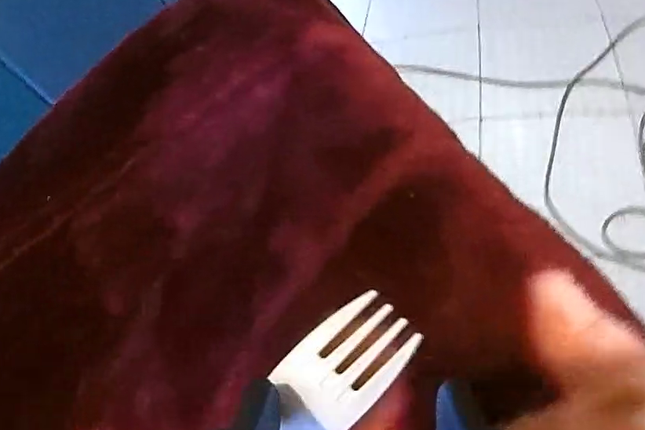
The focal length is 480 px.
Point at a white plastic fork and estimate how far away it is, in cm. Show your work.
Location: (321, 403)
Edge pixels: (295, 346), (363, 414)
Apparent span = √((363 − 295)² + (414 − 346)²) = 96 px
Physical span ≈ 2.7 cm
Depth = focal length × physical span ÷ apparent span = 480 × 2.7 ÷ 96 = 13.5 cm
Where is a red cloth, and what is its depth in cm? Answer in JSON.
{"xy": [242, 169], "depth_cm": 17.1}
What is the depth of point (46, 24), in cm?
62.6
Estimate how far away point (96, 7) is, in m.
0.72
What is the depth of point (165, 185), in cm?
19.0
